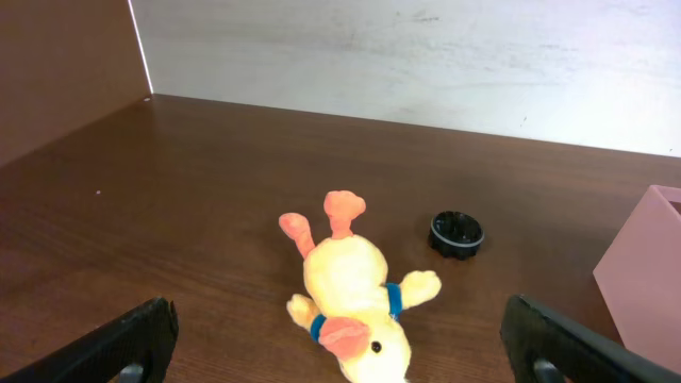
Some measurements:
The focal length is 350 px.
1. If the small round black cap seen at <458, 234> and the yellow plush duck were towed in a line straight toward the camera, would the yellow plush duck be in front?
Yes
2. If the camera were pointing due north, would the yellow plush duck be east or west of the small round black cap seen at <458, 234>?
West
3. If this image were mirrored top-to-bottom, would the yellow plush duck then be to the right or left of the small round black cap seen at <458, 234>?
Left
